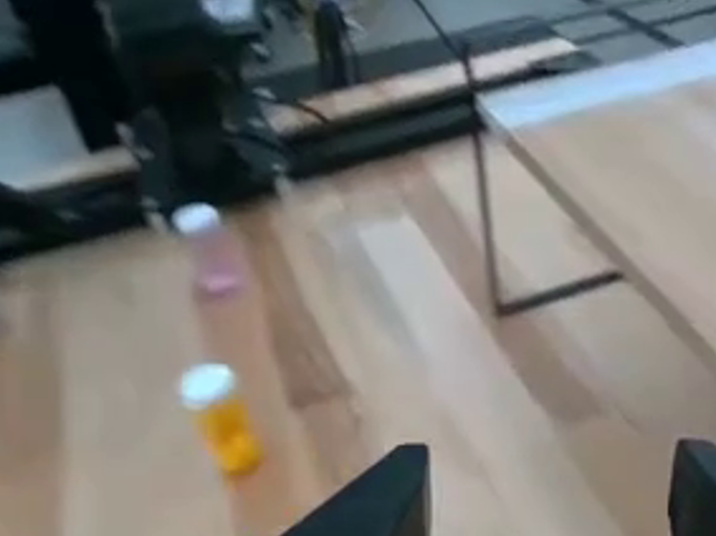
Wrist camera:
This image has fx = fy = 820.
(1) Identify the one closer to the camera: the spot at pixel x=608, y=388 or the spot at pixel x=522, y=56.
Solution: spot at pixel x=608, y=388
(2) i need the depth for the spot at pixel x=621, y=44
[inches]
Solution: 126.8
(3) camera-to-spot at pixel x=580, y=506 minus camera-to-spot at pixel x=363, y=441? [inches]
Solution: -2.8
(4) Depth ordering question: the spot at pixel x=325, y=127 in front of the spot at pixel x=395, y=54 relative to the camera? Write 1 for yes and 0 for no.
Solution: 1
